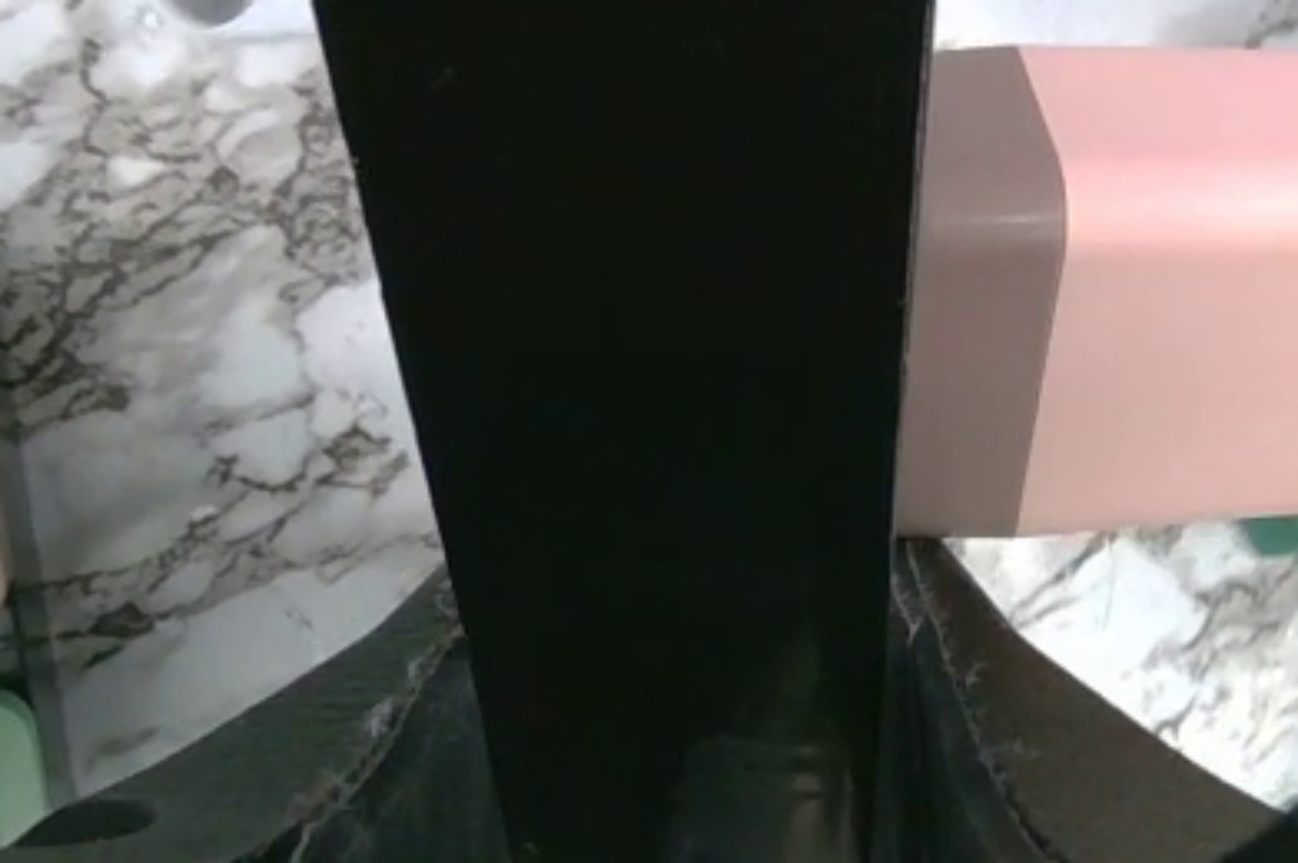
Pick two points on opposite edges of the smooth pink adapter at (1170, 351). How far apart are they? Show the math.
Actual size ≈ 4.2 cm
Endpoints: (1170, 51), (1170, 522)
Size in pixels = 522 - 51 = 471 px
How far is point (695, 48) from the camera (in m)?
0.070
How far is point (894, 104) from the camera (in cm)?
7.4
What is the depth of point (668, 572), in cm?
9.6
